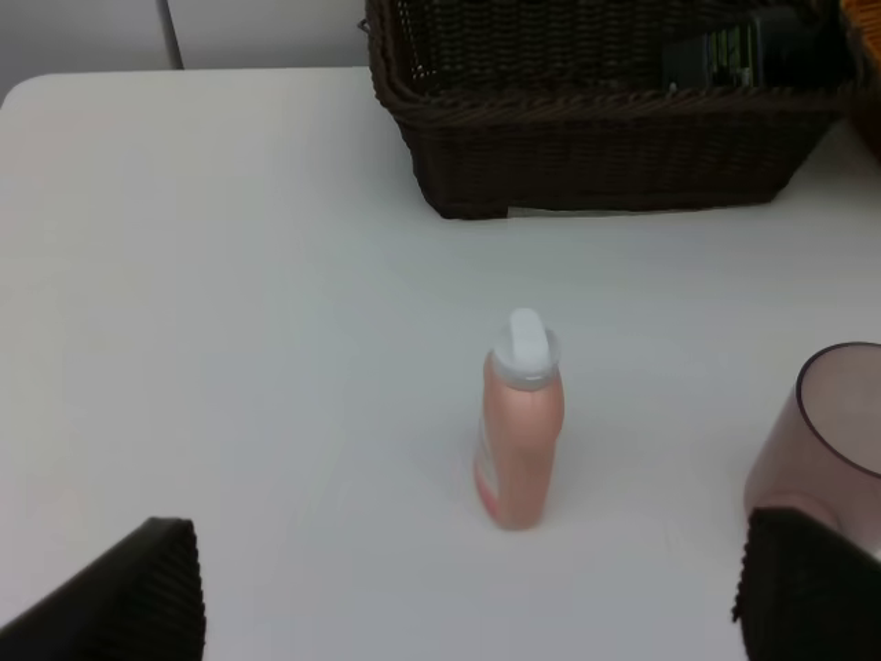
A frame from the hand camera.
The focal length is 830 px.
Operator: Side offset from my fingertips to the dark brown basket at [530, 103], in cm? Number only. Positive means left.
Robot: -4.3
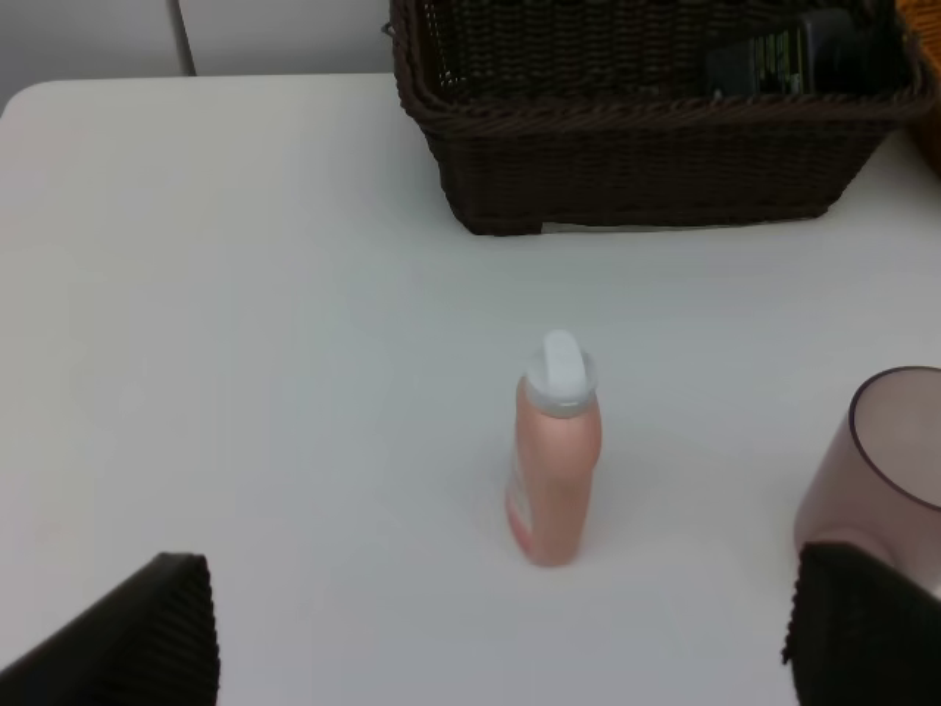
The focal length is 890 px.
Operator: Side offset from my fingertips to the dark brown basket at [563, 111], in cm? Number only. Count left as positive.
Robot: -4.2
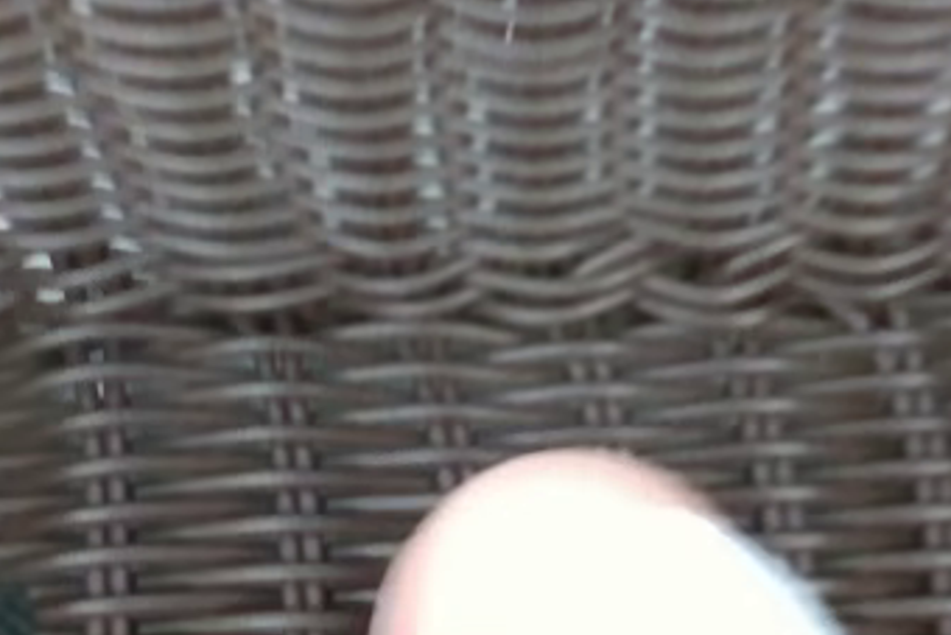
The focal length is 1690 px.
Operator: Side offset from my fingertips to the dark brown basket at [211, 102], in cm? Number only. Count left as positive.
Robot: 3.8
